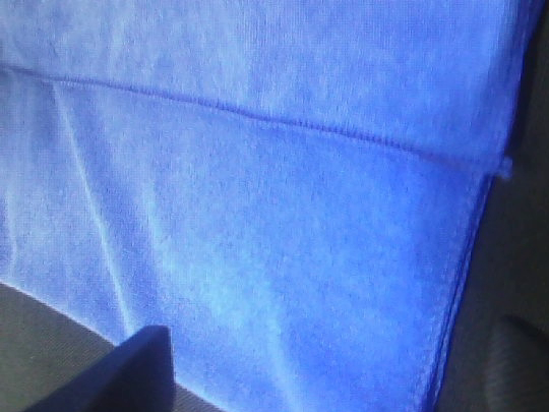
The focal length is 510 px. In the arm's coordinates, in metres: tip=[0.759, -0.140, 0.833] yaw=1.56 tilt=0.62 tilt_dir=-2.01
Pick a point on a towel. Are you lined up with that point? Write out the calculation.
Towel: pixel (264, 203)
Going straight down, the gripper lands at: (434, 294)
Offset right in the picture ≈ -0.075 m
Offset up in the picture ≈ 0.029 m
Picture right, in the arm's axes = (cos(yaw), sin(yaw)) = (cos(1.56), sin(1.56)) = (0.011, 1.000)
Picture up, in the arm's axes = (-sin(yaw), cos(yaw)) = (-1.000, 0.011)
Move = offset right × picture right + offset up × picture up = -0.075 × (0.011, 1.000) + 0.029 × (-1.000, 0.011) = (-0.030, -0.075) m
Goal = tip + move = (0.759, -0.140) + (-0.030, -0.075) = (0.729, -0.215) m
Length of the move = √((-0.030)² + (-0.075)²) = 0.081 m
Lined up (within 0.02 m)? 0.081 ≥ 0.02, so no
